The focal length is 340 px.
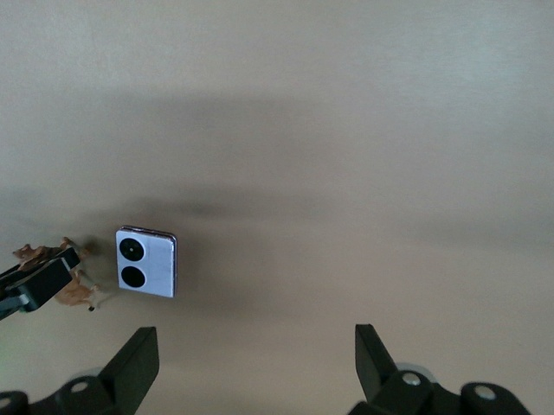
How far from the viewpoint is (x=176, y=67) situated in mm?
340

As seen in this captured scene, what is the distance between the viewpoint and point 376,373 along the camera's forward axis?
116mm

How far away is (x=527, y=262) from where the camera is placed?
36.2 centimetres

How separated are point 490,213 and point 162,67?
0.374 m

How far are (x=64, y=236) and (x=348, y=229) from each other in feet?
1.187

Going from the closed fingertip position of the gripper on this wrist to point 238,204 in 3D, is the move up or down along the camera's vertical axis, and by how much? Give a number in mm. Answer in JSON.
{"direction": "up", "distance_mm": 65}

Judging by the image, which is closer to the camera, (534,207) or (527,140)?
(527,140)

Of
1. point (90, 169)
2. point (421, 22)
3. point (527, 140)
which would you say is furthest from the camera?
point (90, 169)

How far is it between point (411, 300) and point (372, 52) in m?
0.280

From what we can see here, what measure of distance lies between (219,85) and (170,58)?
5.7cm

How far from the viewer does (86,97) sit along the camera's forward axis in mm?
363

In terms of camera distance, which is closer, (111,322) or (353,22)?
(353,22)

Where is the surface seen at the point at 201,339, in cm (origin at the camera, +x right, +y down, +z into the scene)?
(-10.9, 18.2, 46.5)

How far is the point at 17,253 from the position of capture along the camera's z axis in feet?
1.287

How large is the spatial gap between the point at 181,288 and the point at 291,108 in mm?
268

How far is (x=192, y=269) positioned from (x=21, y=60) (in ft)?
0.979

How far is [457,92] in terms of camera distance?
314 millimetres

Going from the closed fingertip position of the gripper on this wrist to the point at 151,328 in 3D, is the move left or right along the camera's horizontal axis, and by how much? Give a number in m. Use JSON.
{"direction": "left", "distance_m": 0.044}

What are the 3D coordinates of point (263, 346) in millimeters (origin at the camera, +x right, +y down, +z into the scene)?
(-21, 187, 454)

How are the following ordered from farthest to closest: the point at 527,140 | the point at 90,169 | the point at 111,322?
the point at 111,322
the point at 90,169
the point at 527,140

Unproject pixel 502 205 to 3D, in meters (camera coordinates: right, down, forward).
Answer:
(0.232, -0.004, 0.345)

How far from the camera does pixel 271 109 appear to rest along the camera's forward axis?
34.3 centimetres

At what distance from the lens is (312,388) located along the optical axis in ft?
1.541

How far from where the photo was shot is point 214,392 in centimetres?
50.0

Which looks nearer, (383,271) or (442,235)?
(442,235)

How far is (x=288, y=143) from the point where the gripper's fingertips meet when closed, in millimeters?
229

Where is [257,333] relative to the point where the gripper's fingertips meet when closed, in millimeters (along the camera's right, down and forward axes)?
(-18, 107, 284)
